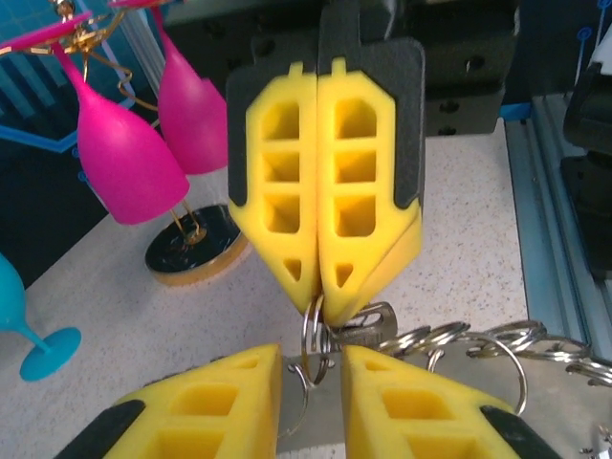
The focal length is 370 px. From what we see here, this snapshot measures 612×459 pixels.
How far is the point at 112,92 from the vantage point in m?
0.741

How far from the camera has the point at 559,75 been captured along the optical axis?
23.22 inches

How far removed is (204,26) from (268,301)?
35.0 cm

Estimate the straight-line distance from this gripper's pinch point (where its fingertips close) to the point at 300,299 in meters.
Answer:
0.017

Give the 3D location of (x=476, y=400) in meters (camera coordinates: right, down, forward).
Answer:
(0.030, 0.030, 0.065)

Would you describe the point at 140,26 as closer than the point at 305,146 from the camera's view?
No

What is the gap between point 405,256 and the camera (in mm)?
99

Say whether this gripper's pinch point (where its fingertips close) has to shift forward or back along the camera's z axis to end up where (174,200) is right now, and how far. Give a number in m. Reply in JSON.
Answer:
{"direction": "forward", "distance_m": 0.272}

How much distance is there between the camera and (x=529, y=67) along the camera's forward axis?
597 millimetres

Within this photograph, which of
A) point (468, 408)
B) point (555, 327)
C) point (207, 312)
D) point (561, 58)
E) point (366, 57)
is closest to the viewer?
point (468, 408)

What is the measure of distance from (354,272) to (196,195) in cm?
63.7

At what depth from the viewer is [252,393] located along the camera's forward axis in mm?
68

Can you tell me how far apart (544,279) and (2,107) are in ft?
2.520

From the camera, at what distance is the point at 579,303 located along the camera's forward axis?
327mm

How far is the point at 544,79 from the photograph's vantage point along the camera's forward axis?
23.67 inches

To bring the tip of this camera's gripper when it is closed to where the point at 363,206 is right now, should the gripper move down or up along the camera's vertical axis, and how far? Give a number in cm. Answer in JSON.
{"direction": "up", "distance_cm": 4.0}

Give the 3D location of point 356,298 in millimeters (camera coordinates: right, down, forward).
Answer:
(13, 18, 94)

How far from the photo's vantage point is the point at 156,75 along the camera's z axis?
808 mm

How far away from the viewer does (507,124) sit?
1.923 feet

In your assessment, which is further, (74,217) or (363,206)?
(74,217)

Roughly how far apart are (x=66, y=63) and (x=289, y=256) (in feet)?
1.027

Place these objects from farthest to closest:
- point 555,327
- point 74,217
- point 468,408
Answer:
1. point 74,217
2. point 555,327
3. point 468,408

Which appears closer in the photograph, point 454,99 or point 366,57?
point 366,57

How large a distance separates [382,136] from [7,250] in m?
0.689

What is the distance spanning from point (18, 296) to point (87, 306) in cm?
11.6

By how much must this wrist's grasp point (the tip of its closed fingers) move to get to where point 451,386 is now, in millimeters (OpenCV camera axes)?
(26, -4, -23)

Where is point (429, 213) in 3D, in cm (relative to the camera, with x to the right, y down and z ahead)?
(15.5, -1.9, 46.6)
